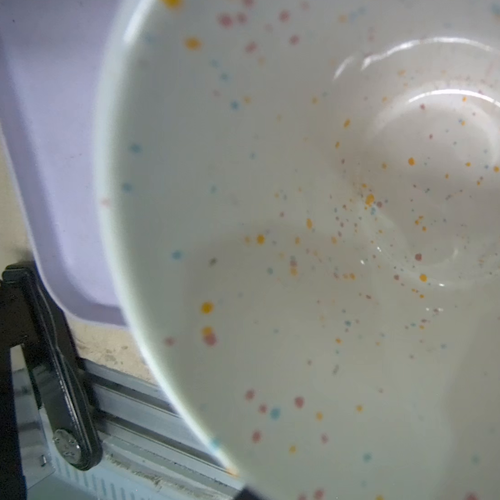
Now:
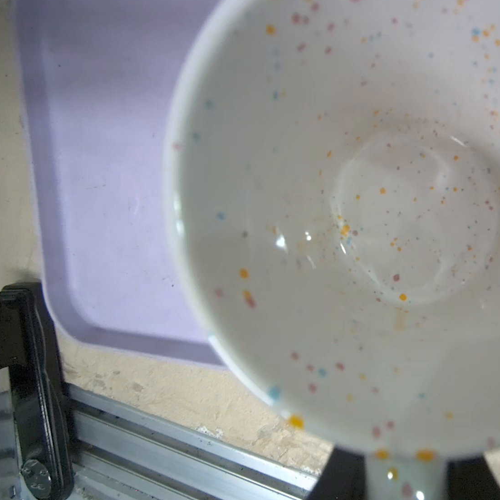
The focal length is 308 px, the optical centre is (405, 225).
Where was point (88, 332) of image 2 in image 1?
[90, 309]
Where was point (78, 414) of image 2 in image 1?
[97, 386]
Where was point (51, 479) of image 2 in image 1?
[79, 447]
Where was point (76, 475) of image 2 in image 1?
[103, 443]
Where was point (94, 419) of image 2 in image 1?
[112, 392]
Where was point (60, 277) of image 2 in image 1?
[53, 255]
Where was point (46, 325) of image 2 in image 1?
[51, 303]
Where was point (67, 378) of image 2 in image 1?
[81, 353]
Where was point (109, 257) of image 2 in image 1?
[98, 232]
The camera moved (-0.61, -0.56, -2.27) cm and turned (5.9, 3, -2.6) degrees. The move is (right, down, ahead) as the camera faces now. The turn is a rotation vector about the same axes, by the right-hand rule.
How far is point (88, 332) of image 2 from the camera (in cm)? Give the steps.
In image 1: (90, 309)
Lens distortion: small, but non-square pixels can throw off triangulation
Depth ≈ 20.8 cm
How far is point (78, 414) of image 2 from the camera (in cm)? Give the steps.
In image 1: (97, 386)
Lens distortion: small, but non-square pixels can throw off triangulation
Depth ≈ 23.3 cm
